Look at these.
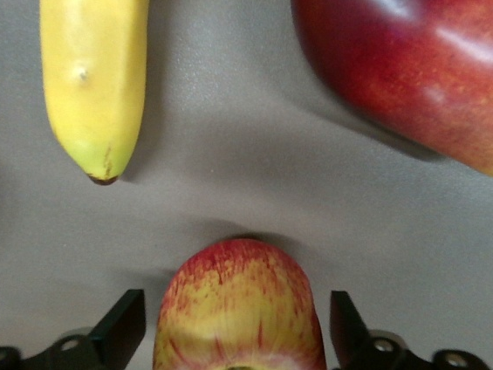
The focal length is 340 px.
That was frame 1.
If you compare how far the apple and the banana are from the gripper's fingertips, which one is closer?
the apple
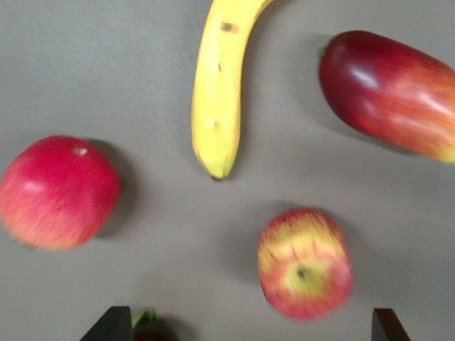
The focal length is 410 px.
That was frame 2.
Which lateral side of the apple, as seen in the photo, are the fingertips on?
left
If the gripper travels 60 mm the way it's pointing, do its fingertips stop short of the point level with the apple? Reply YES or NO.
YES
